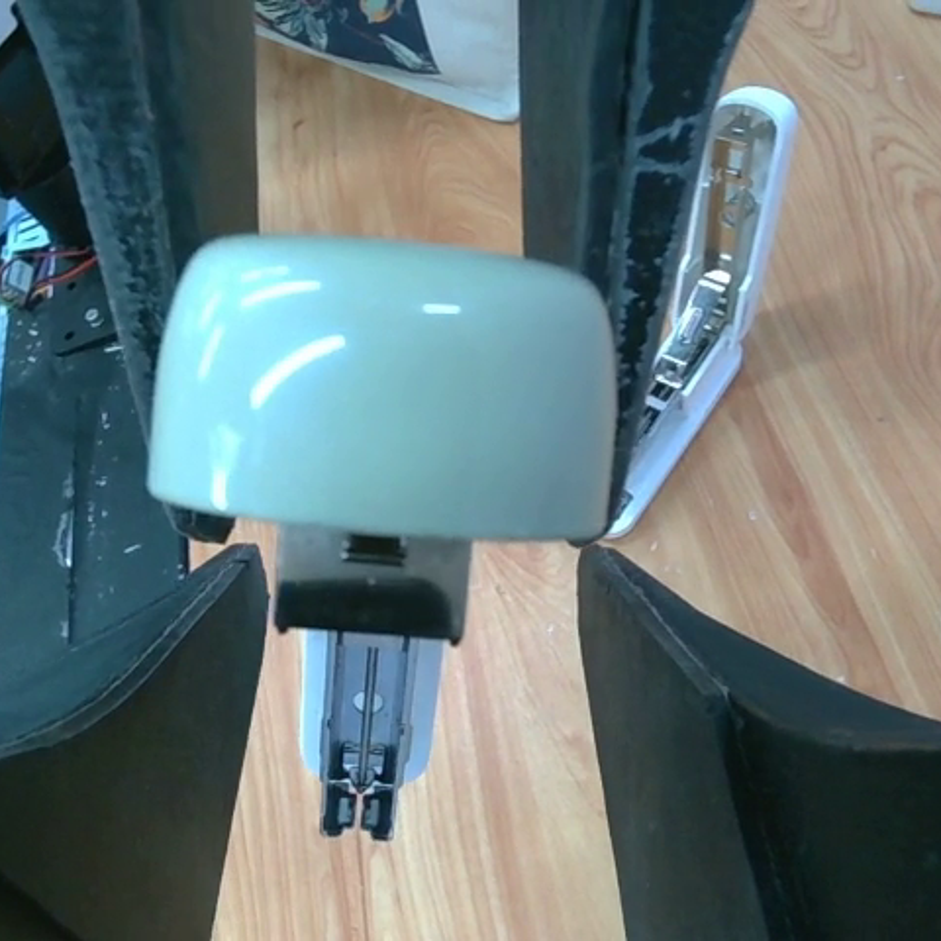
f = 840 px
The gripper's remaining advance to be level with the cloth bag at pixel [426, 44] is 41 centimeters.
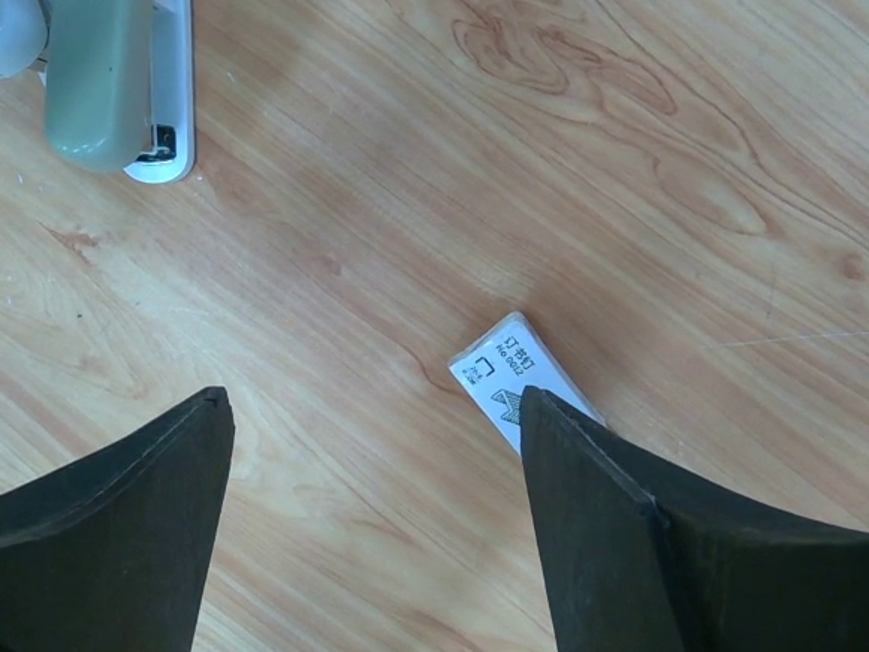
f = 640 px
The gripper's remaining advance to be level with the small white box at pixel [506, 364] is 5 centimeters.
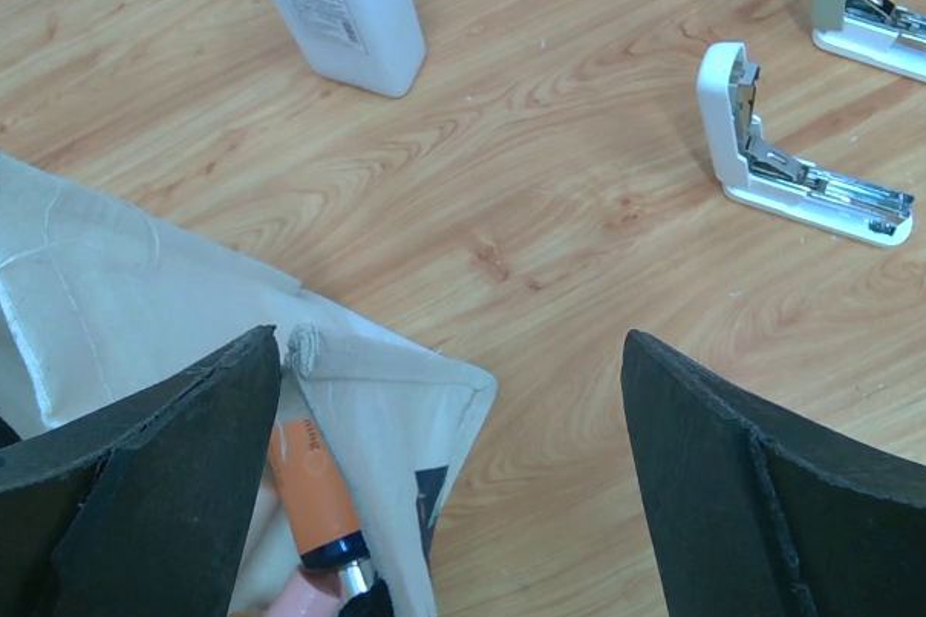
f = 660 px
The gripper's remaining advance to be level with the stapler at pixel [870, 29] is 28 centimeters.
